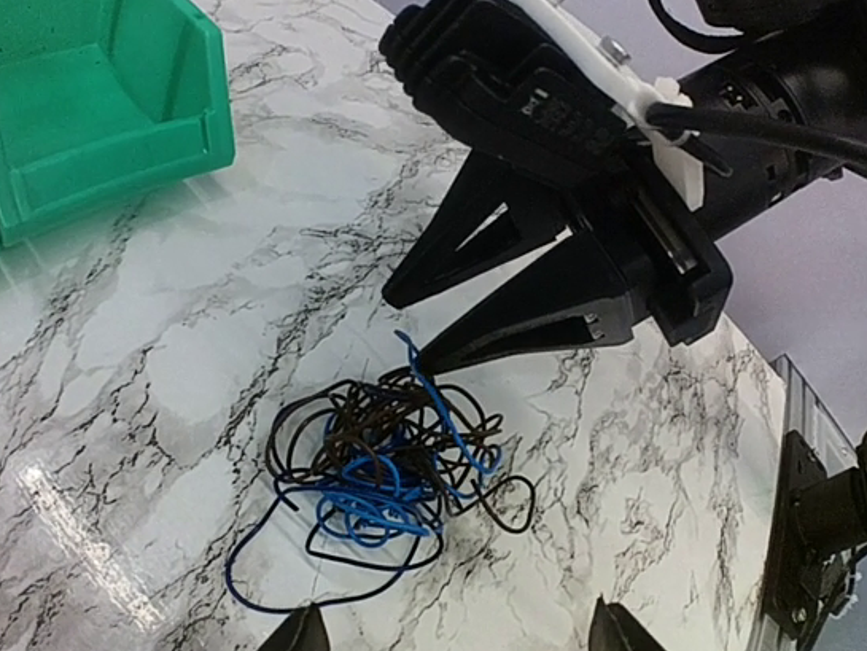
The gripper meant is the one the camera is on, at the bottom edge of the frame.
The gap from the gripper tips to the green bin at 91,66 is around 0.36 meters.
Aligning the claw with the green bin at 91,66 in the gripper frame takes 0.23 meters left and 0.15 meters up.
